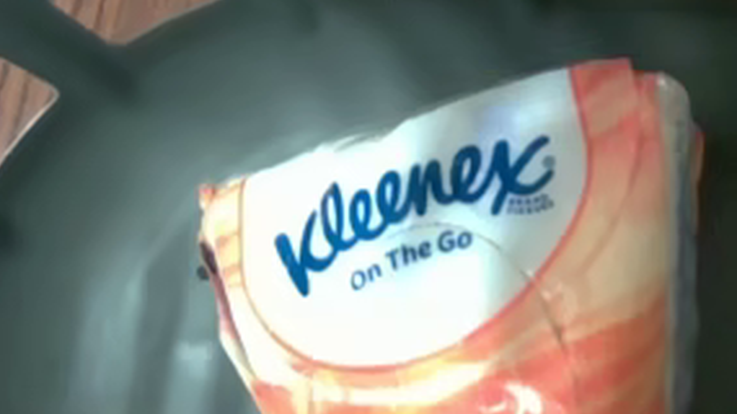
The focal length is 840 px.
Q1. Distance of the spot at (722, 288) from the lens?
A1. roughly 101 mm

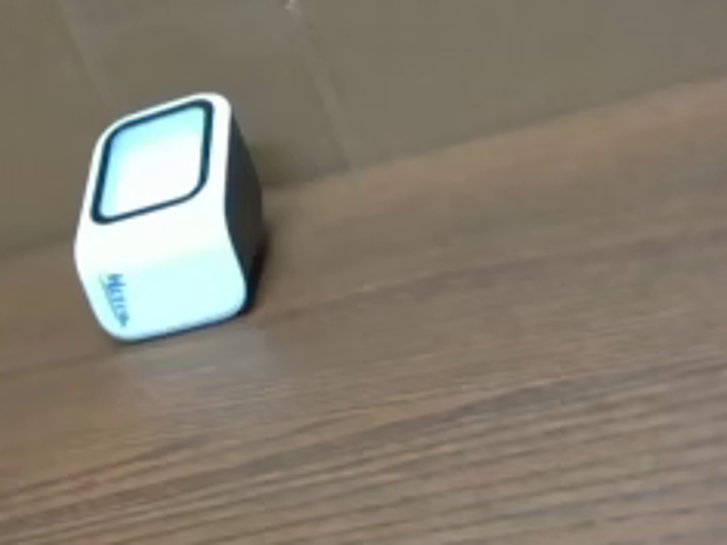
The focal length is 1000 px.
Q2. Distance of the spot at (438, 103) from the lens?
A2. roughly 629 mm

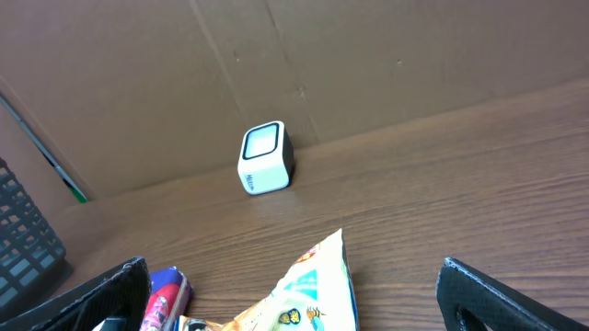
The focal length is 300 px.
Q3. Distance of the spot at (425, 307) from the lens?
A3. roughly 256 mm

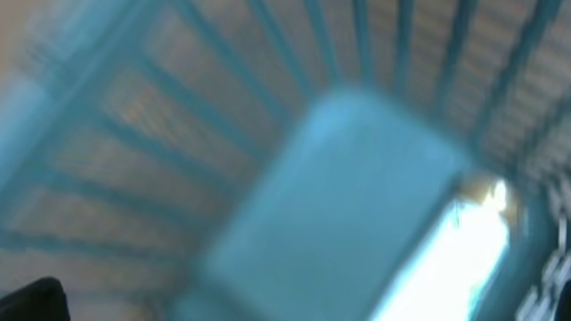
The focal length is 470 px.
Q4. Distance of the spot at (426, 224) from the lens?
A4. roughly 384 mm

